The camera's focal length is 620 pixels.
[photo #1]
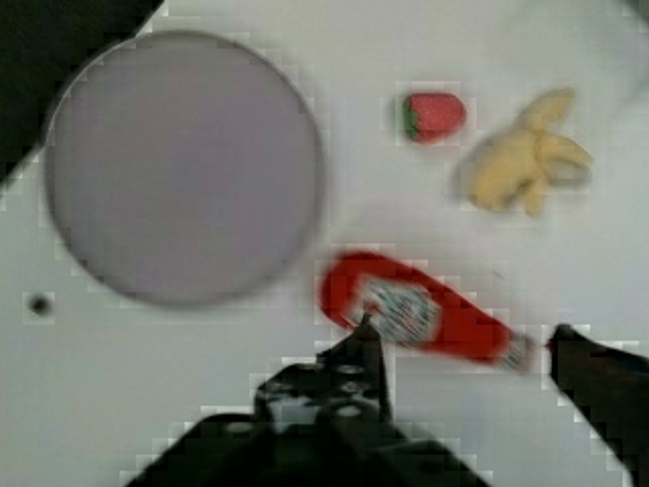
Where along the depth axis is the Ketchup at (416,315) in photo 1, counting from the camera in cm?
Approx. 54.8 cm.
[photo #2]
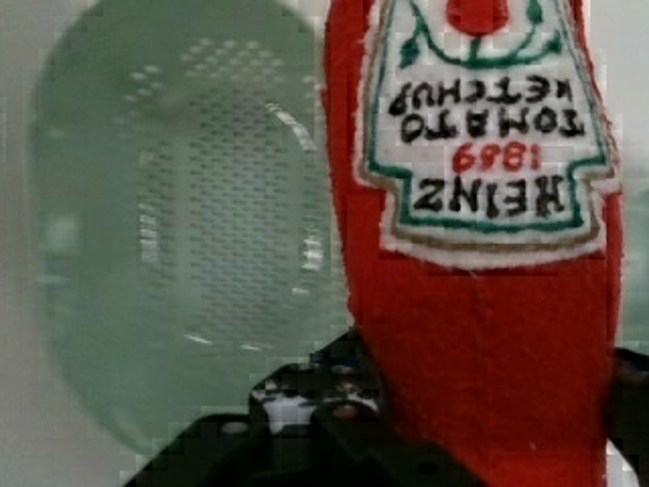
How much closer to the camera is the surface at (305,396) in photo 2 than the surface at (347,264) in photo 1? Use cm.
44.5 cm.
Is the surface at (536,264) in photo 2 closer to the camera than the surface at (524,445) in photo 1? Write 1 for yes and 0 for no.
1
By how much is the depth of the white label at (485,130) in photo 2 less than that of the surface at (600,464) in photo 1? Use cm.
45.5 cm.
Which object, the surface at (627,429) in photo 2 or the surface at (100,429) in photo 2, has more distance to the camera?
The surface at (100,429) in photo 2.
